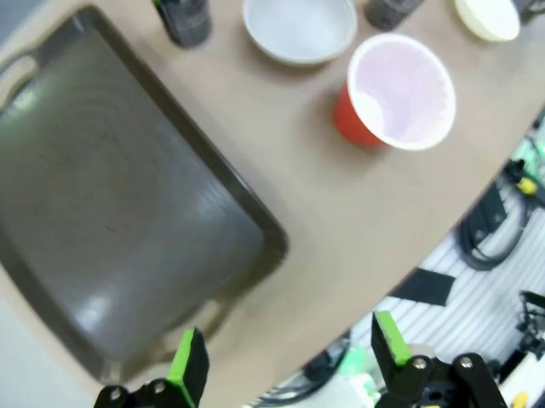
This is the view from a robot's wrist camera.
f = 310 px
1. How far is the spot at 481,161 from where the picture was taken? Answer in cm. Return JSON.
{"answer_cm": 38.3}
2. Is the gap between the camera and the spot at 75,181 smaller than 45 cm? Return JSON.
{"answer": true}
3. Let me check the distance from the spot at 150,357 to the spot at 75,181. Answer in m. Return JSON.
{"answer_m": 0.217}
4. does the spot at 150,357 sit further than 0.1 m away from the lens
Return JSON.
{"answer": true}
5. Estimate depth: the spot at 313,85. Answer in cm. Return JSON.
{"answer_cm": 33.1}
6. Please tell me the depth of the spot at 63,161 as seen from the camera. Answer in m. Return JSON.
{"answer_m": 0.279}
